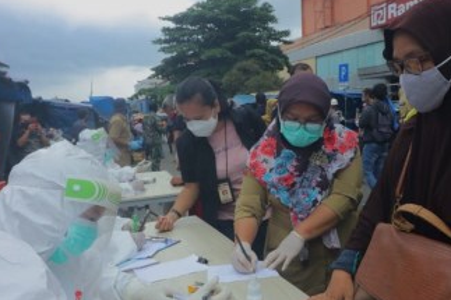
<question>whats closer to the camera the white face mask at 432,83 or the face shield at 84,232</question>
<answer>white face mask</answer>
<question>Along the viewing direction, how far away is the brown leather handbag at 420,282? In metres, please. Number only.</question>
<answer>1.110</answer>
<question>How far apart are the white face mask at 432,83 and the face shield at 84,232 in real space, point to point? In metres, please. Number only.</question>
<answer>0.848</answer>
